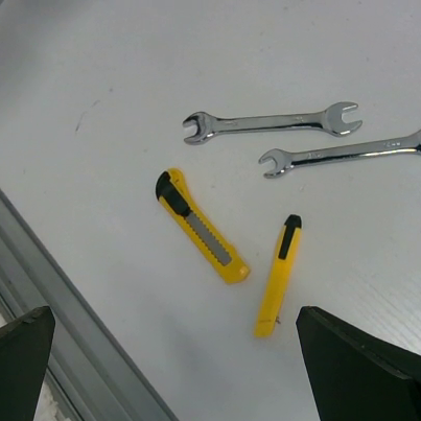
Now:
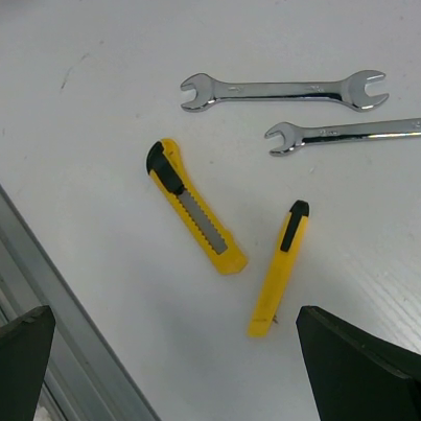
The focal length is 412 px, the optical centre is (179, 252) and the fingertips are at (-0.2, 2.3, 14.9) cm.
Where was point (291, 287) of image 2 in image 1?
[290, 290]
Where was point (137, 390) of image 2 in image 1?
[155, 396]
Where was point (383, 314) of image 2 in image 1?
[373, 309]
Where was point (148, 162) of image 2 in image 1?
[157, 189]
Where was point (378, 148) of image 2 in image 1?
[357, 167]
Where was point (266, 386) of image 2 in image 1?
[274, 381]
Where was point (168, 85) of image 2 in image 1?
[171, 123]
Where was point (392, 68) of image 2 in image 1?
[363, 99]
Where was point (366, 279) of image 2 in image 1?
[355, 279]
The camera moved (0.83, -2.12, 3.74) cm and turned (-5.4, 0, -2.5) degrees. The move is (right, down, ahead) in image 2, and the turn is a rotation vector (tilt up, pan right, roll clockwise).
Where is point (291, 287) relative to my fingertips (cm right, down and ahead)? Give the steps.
Match in image 1: (290, 290)
Lens distortion: small
Corrected for the turn = (290, 290) rotated by (5.4, 0, 2.5) degrees = (289, 256)
Disparity in y = 256 − 287 = -31 px
Pixels from centre = 256 − 252 = 4 px
Depth = (focal length × move down − pixels from centre × move ahead) / disparity = (412 × (-2.12) − 4 × 3.74) / (-31) = (-873.44 − 14.96) / (-31) = -888.4 / (-31) = 28.7 cm
Right of the camera = (x − centre x) × depth / focal length = (291 − 179) × 28.7 / 412 = 7.8 cm
Down from the camera = (y − centre y) × depth / focal length = (287 − 252) × 28.7 / 412 = 2.4 cm
Offset = (right, down, depth) − fingertips = (7.8, 2.4, 28.7) − (-0.2, 2.3, 14.9) = (8.0, 0.1, 13.8) cm
Is that point where the fingertips would close? no
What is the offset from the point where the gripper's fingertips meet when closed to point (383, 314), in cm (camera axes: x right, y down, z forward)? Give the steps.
Match in image 1: (373, 309)
Lens distortion: small
Corrected for the turn = (373, 309) rotated by (5.4, 0, 2.5) degrees = (369, 278)
Disparity in y = 278 − 314 = -36 px
Pixels from centre = 278 − 252 = 26 px
Depth = (focal length × move down − pixels from centre × move ahead) / disparity = (412 × (-2.12) − 26 × 3.74) / (-36) = (-873.44 − 97.24) / (-36) = -970.68 / (-36) = 27.0 cm
Right of the camera ≈ 13.6 cm
Down from the camera ≈ 4.1 cm
Offset = (right, down, depth) − fingertips = (13.6, 4.1, 27.0) − (-0.2, 2.3, 14.9) = (13.8, 1.8, 12.1) cm
Is that point where the fingertips would close? no
